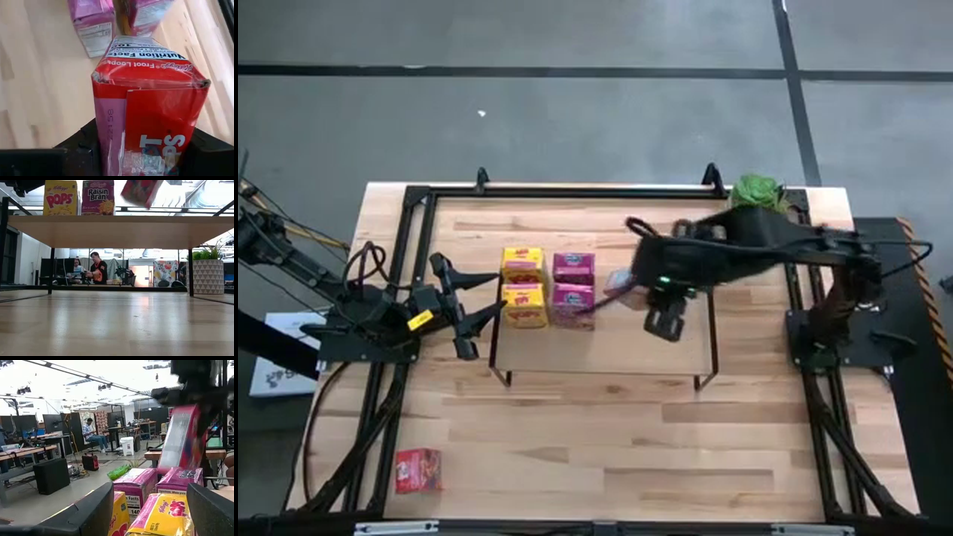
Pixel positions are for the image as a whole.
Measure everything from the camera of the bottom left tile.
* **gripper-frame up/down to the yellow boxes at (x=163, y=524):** 0.028 meters down.
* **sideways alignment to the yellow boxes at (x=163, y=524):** 0.008 meters to the right.
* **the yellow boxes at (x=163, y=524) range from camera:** 0.122 meters.
